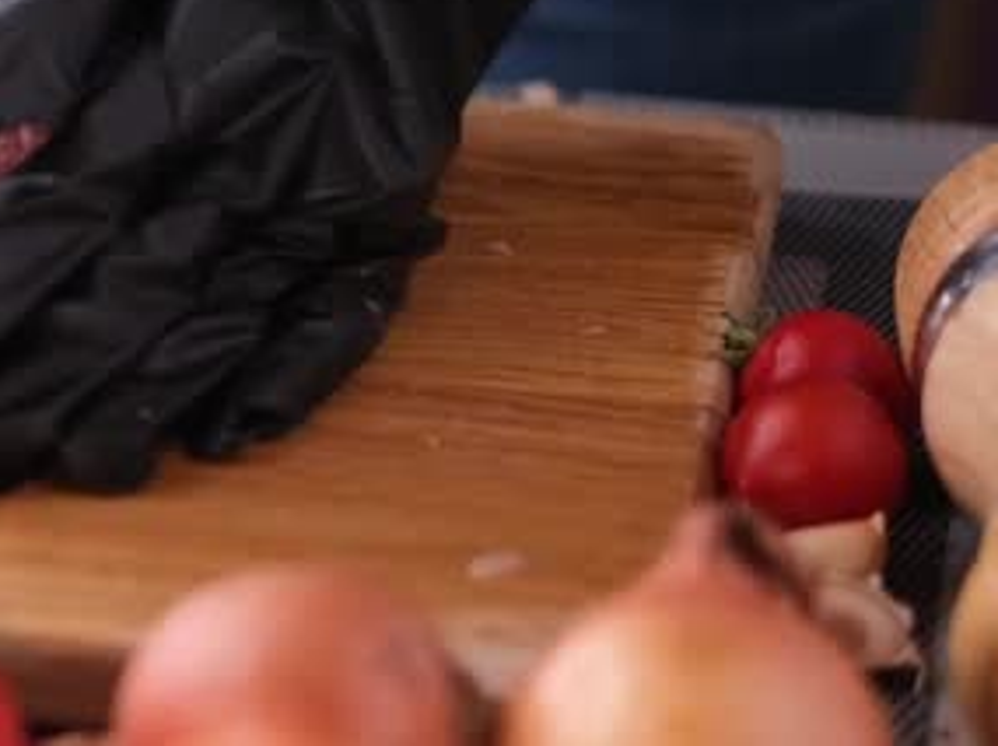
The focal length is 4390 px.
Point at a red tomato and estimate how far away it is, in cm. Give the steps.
Position in the image: (814, 457)
Opposite edges: (723, 450), (905, 460)
Apparent size = √((905 − 723)² + (460 − 450)²) = 182 px
Real size ≈ 3.6 cm
Distance from the camera = focal length × real size / apparent size = 4390 × 3.6 / 182 = 86.8 cm
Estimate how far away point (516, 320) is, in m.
0.953
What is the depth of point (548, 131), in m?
1.055
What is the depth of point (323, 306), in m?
0.908
